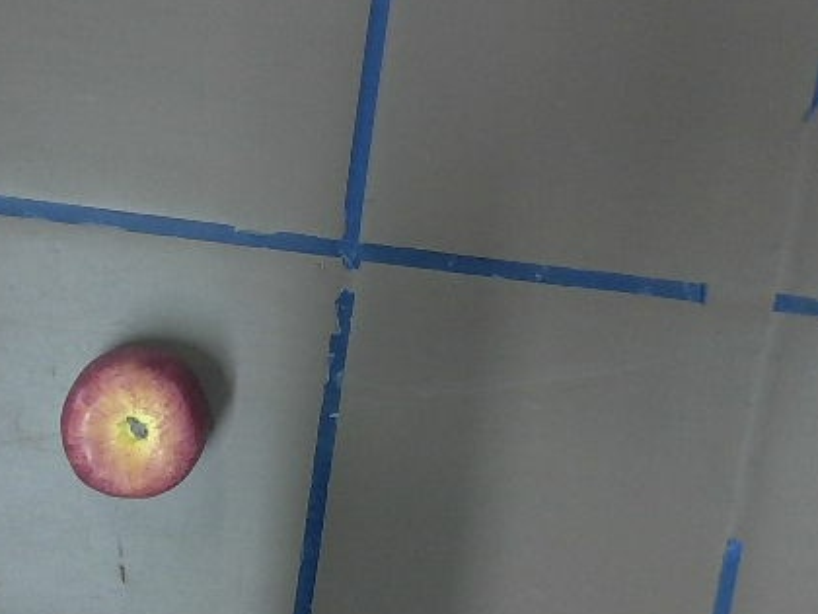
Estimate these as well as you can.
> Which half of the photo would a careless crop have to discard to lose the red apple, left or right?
Left.
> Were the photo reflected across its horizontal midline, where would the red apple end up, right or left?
Left.
